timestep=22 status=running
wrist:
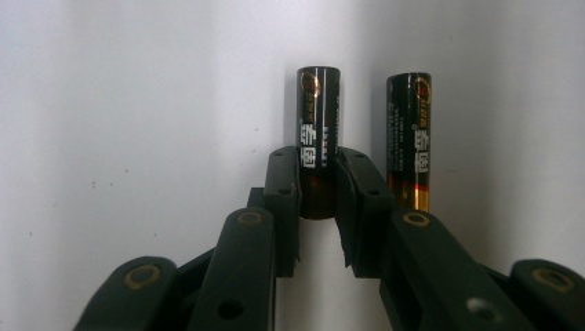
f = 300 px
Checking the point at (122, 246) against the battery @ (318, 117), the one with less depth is the battery @ (318, 117).
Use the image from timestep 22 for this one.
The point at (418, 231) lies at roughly 6.3 centimetres from the camera.
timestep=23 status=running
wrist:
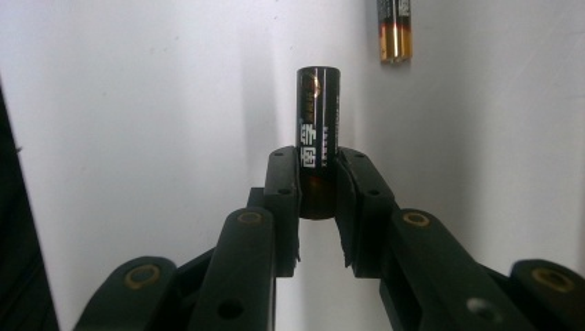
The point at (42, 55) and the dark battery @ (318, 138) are 13.9 centimetres apart.
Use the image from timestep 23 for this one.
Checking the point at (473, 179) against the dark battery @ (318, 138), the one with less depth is the dark battery @ (318, 138).
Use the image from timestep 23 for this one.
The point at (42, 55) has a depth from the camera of 13.8 centimetres.
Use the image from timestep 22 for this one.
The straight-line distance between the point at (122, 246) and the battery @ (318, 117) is 8.8 centimetres.
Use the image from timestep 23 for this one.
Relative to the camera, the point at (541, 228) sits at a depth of 16.0 centimetres.
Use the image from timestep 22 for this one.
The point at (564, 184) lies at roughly 11.4 centimetres from the camera.
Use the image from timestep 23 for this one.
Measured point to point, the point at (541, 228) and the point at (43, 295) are 33.1 centimetres apart.
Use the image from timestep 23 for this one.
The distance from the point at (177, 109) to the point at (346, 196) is 9.8 centimetres.
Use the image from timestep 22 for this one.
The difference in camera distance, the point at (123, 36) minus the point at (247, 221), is 3.6 centimetres.
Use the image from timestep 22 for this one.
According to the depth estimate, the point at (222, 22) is 10.3 centimetres from the camera.
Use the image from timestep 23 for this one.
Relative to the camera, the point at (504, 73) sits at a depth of 14.8 centimetres.
